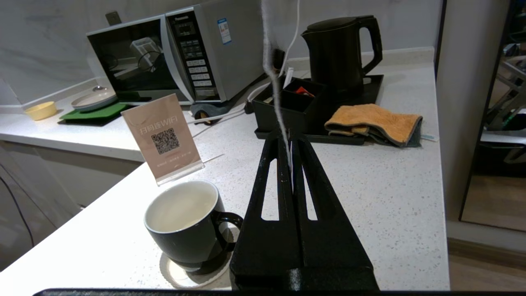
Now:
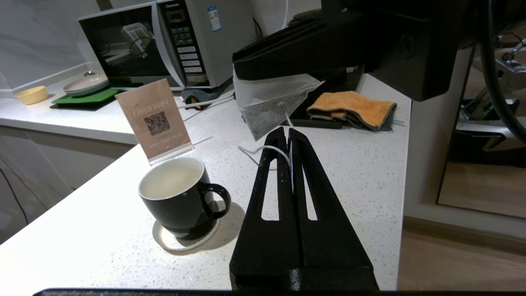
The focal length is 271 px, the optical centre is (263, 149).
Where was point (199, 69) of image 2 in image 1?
[209, 82]
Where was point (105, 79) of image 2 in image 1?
[113, 93]
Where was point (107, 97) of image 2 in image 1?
[115, 112]
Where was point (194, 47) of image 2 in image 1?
[204, 60]
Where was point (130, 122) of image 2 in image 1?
[137, 140]
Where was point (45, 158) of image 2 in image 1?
[52, 174]
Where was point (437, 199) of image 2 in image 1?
[461, 216]
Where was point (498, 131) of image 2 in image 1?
[520, 142]
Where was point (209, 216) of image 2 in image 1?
[223, 248]
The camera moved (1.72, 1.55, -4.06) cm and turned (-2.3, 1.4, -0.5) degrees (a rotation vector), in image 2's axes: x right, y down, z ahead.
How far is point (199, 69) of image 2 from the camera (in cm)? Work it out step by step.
Match in image 1: (209, 82)
Lens distortion: small
With the camera's turn undone = (209, 82) rotated by (2.3, -1.4, 0.5) degrees = (202, 69)
Disparity in x = 202 - 199 = 3 px, too small to triangulate
Depth by eye ≈ 78.4 cm
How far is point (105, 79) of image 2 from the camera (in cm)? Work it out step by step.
Match in image 1: (113, 93)
Lens distortion: small
With the camera's turn undone = (113, 93) rotated by (2.3, -1.4, 0.5) degrees = (103, 79)
Disparity in x = 103 - 105 = -2 px, too small to triangulate
Depth by eye ≈ 108.7 cm
